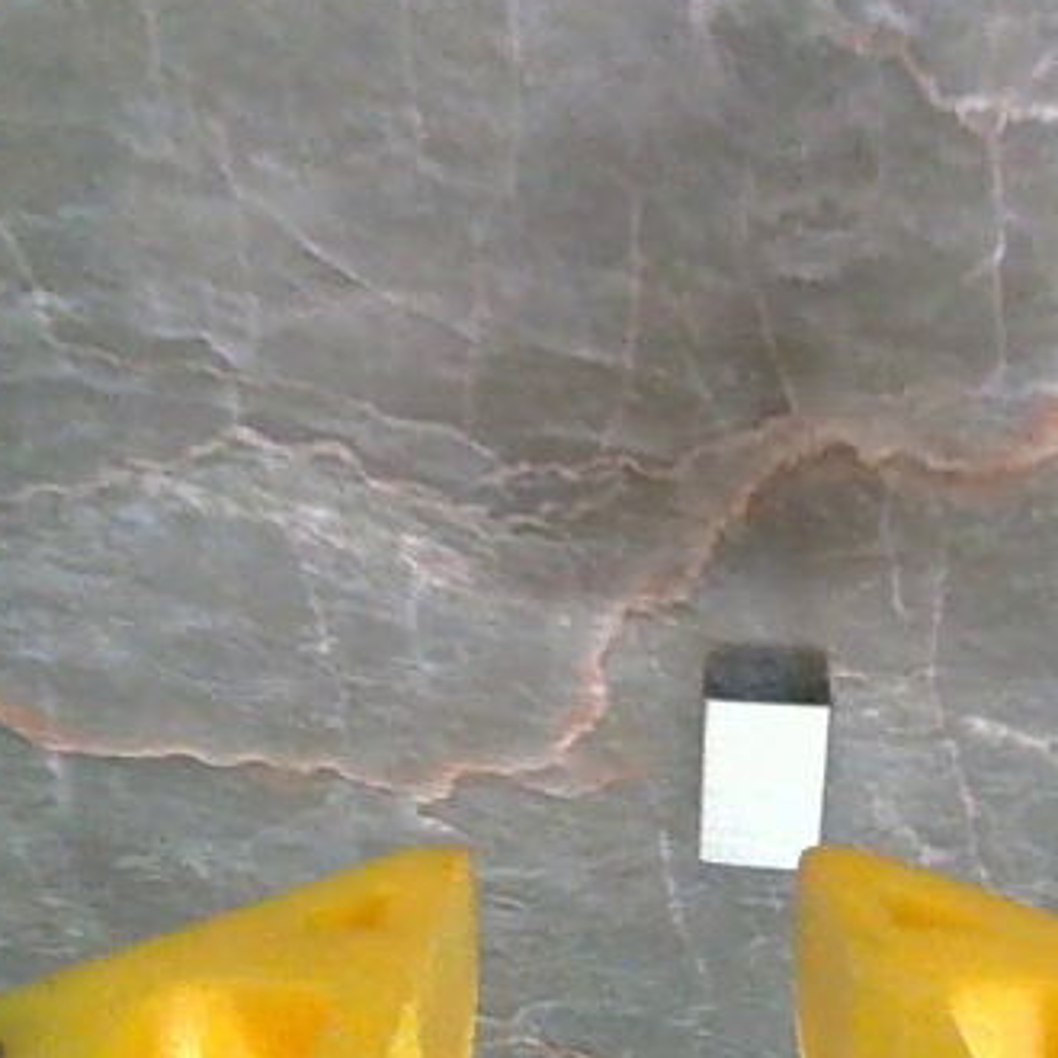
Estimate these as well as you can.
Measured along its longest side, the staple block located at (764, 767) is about 2.2 centimeters.
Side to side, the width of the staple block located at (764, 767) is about 1.2 centimeters.
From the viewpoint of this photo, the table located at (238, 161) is 11.5 centimeters away.
